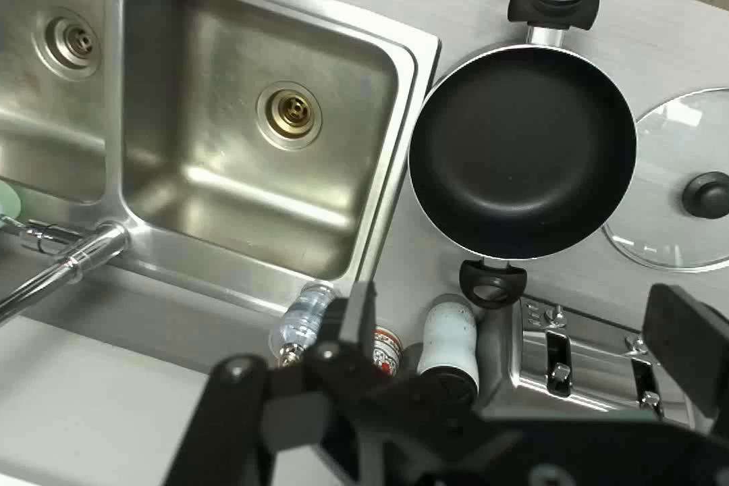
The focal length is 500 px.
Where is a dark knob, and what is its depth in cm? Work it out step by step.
Pixel: (709, 198)
Edges: (710, 172), (710, 219)
Size in pixels = 219 - 172 = 47 px
True size ≈ 5.7 cm
Distance from the camera = focal length * true size / size in pixels = 500 * 5.7 / 47 = 60.6 cm
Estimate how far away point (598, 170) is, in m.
0.623
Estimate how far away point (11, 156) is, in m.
0.847
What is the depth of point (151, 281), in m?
0.879
